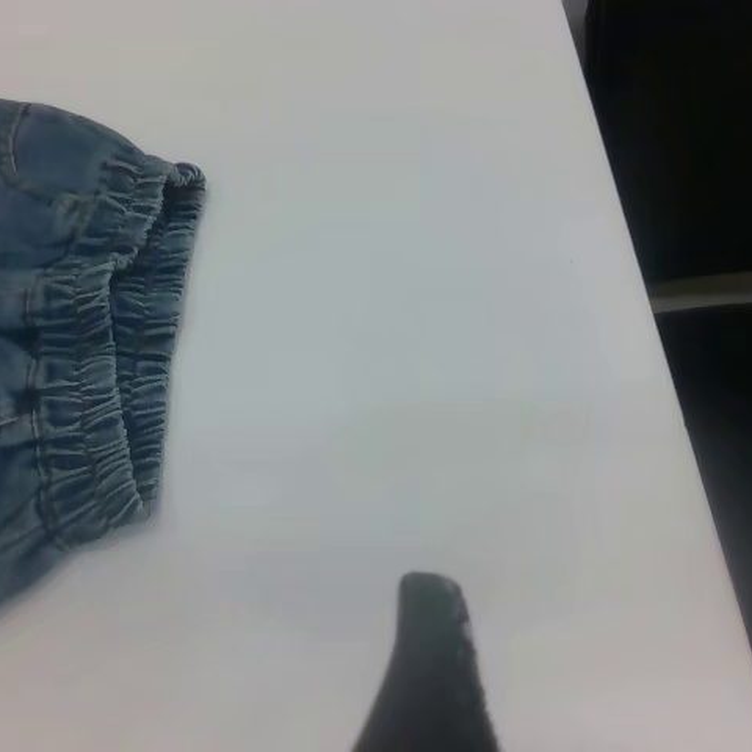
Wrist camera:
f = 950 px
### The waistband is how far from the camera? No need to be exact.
18 inches

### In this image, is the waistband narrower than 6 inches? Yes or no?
yes

